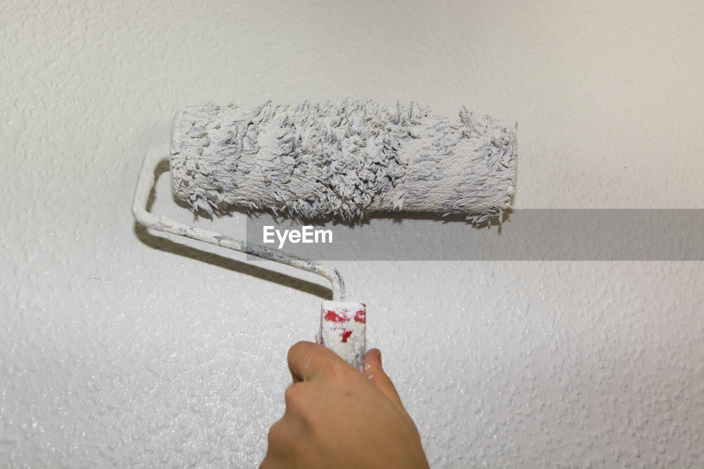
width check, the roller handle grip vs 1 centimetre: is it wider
Yes
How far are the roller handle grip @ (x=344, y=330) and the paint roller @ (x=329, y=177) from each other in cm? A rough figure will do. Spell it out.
Nine centimetres
